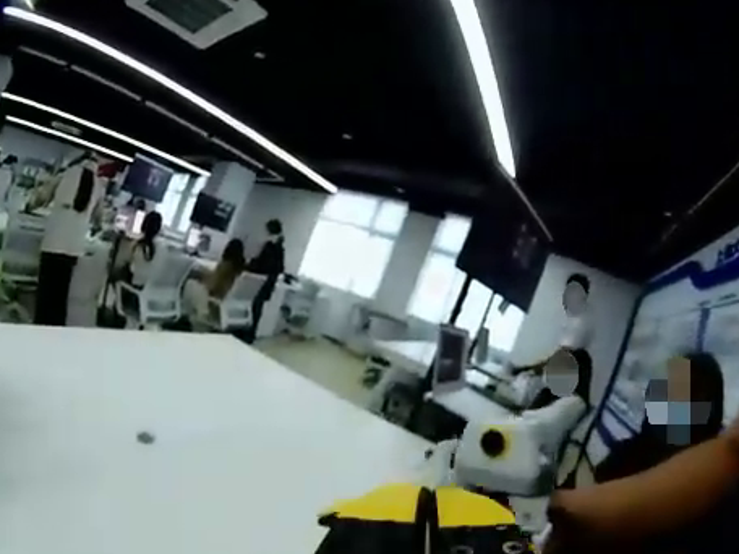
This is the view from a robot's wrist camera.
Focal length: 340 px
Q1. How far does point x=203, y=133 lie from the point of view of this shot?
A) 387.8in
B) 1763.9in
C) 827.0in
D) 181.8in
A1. D)

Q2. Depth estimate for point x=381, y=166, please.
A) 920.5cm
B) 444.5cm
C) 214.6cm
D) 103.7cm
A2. B)

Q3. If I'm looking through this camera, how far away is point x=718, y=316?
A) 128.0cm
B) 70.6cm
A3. A)

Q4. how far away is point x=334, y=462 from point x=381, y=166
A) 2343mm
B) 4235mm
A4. B)

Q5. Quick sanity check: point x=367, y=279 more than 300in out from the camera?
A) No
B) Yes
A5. A)

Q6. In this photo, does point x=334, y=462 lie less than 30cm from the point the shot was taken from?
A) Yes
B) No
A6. B)

